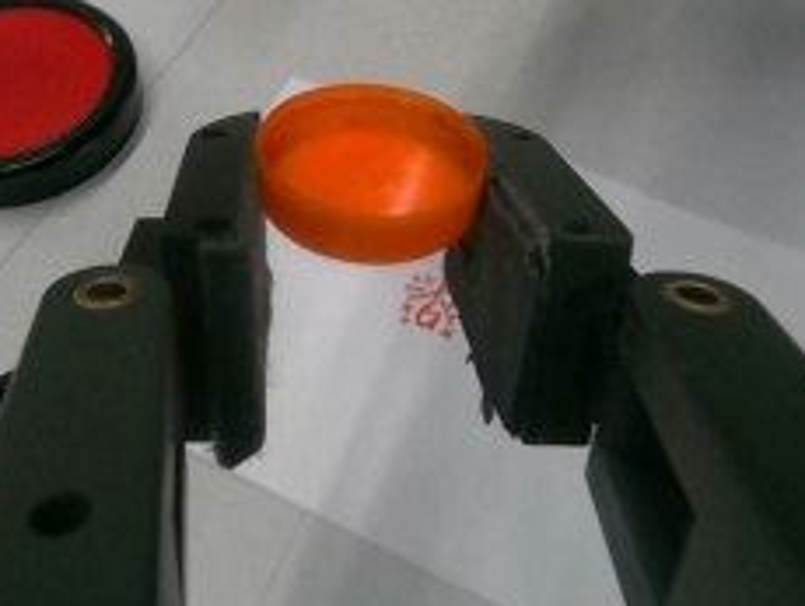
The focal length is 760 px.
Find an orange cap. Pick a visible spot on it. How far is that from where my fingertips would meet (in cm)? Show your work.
Where the fingertips would meet: pixel (341, 219), depth ≈ 10.8 cm
Orange cap: pixel (365, 187), depth ≈ 8.0 cm
Forward = object depth - fingertip depth = 8.0 - 10.8 = -2.8 cm
Right of the fingertips ≈ 0.1 cm
Down from the fingertips ≈ -0.2 cm
Straight-line distance = sqrt(forward^2 + right^2 + down^2) = sqrt((-2.8)^2 + 0.1^2 + (-0.2)^2) = 2.8 cm
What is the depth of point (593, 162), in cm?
20.0
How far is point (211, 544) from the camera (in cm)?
14.9
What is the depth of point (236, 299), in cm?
7.5
